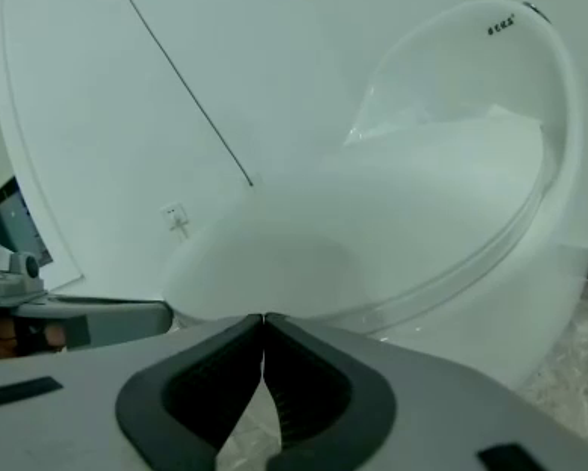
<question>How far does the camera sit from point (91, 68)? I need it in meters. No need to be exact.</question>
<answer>0.55 meters</answer>
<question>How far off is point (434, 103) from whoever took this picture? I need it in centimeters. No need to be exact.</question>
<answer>32 centimeters</answer>
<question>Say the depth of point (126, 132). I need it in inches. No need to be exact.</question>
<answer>27 inches</answer>
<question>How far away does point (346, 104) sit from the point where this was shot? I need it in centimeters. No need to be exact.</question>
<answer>92 centimeters</answer>
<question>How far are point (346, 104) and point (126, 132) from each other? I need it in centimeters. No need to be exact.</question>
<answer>96 centimeters</answer>
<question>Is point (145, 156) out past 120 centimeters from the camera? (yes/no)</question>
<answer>no</answer>
